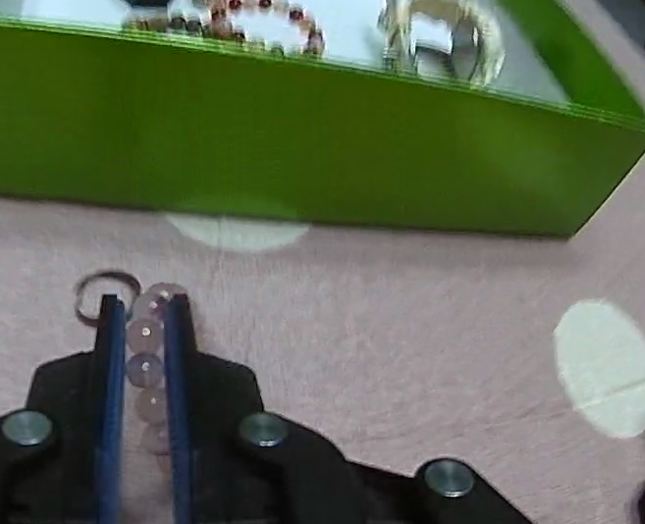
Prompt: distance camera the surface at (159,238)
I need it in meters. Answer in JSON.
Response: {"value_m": 0.203}

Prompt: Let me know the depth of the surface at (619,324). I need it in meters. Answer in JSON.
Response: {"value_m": 0.273}

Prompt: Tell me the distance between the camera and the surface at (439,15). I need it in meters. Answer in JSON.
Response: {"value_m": 0.318}

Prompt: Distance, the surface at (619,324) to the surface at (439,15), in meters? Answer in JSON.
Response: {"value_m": 0.191}

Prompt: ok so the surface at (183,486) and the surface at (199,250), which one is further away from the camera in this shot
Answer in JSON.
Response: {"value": "surface at (199,250)"}

